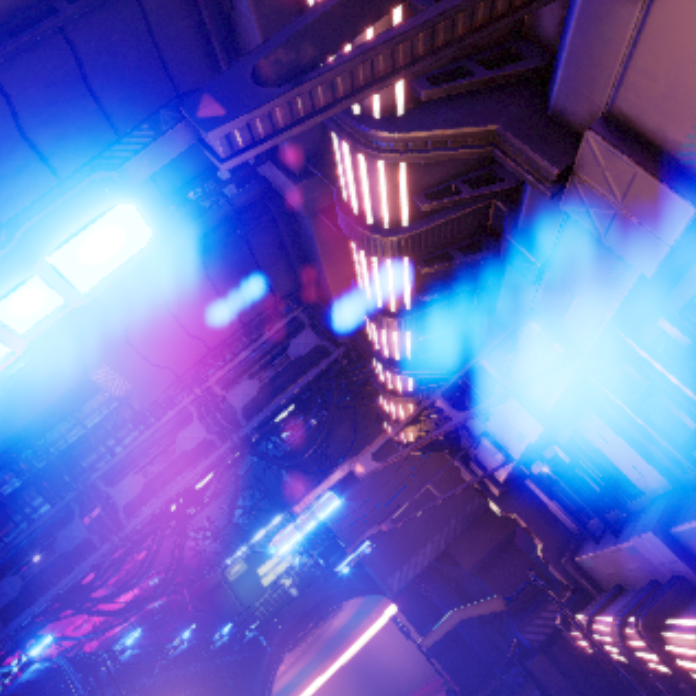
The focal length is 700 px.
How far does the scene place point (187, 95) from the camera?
1758 mm

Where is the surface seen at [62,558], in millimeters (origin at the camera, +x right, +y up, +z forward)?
(-9561, -6938, 23243)

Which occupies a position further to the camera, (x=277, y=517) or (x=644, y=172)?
(x=277, y=517)

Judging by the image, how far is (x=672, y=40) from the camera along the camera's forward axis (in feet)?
11.0

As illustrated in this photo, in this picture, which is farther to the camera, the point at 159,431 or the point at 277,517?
the point at 277,517

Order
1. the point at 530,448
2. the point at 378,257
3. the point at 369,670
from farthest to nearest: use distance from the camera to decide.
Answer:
1. the point at 369,670
2. the point at 530,448
3. the point at 378,257

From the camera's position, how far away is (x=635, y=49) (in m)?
3.56

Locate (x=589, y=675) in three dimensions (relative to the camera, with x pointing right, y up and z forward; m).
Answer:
(8.35, -11.36, 26.35)

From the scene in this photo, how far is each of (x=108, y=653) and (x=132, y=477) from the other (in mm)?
7138

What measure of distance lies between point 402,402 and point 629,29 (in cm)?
783

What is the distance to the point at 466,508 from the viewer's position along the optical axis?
93.4 ft

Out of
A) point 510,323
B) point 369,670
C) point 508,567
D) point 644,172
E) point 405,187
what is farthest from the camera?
point 369,670

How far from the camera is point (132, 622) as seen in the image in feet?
155

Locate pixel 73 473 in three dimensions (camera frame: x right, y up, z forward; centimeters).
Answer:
(-958, -427, 2405)

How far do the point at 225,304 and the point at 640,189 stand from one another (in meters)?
10.0

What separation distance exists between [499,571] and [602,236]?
25.8 metres

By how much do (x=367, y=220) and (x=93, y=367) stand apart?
7.33 metres

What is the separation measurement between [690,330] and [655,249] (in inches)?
74.5

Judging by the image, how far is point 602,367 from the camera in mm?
7149

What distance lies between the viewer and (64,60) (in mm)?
6990

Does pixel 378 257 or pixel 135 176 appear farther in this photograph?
pixel 378 257

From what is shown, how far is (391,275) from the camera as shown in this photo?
684 centimetres

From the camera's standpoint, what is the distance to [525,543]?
56.8 metres
